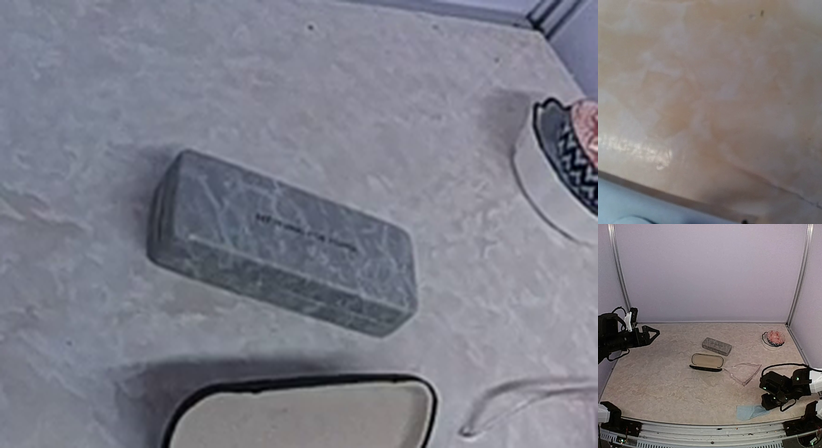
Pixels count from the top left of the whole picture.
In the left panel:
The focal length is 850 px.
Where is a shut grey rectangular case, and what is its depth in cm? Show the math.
Position in the image: (284, 242)
Endpoints: (153, 200), (417, 294)
Size in the image = sqrt((417 - 153)^2 + (294 - 200)^2) = 280 px
Physical size: about 16.8 cm
Depth = focal length * physical size / size in the image = 850 * 16.8 / 280 = 51.0 cm
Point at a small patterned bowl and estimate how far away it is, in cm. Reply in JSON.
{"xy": [596, 159], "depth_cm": 65.4}
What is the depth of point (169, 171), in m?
0.481
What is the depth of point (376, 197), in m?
0.593
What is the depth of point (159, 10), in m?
0.610
